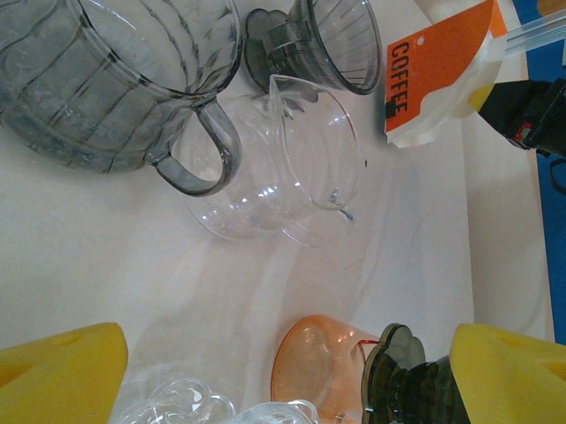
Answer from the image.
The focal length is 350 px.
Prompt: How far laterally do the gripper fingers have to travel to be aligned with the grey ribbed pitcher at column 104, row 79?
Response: Left by 0.069 m

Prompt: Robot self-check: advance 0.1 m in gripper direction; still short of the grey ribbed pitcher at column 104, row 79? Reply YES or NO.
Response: NO

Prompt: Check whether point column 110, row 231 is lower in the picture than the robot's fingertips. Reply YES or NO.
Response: NO

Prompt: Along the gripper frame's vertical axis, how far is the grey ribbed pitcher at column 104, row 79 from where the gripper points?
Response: Up by 0.061 m

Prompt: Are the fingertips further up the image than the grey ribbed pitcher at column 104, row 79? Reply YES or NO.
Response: NO

